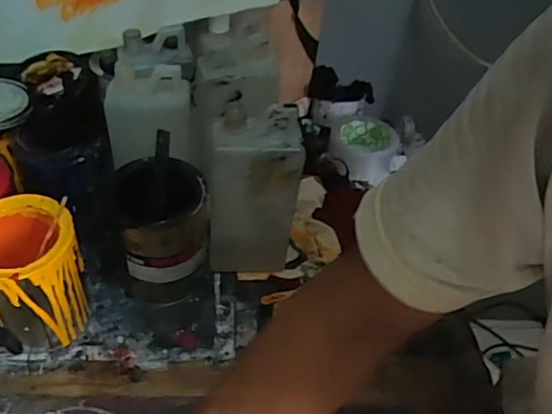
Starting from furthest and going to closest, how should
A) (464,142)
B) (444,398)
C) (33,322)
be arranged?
1. (444,398)
2. (33,322)
3. (464,142)

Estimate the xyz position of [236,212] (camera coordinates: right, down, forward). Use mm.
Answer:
(-44, 6, 583)

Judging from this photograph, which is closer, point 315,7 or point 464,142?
point 464,142

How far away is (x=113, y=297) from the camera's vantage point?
61.7 centimetres

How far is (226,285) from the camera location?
0.644m

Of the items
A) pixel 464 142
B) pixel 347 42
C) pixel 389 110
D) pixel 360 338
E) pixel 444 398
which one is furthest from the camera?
pixel 389 110

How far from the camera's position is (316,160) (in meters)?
0.816

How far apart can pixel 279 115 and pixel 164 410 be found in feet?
1.019

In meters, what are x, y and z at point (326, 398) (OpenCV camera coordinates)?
(0.034, 0.134, 0.375)

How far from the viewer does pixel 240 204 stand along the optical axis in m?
0.577

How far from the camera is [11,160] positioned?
602mm

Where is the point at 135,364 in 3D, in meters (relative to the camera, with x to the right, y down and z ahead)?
(-0.155, 0.172, 0.560)

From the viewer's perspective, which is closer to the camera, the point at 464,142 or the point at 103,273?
the point at 464,142

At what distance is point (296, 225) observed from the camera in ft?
2.288

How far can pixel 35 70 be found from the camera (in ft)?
2.042

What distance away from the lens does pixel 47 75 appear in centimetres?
63.1

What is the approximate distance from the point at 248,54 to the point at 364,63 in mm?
326

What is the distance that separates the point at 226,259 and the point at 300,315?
27.6cm

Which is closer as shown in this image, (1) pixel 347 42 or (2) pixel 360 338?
(2) pixel 360 338

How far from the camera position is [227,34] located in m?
0.676

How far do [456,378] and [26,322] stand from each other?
466 millimetres

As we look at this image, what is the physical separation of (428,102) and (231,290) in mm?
543

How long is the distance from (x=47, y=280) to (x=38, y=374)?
0.126 meters
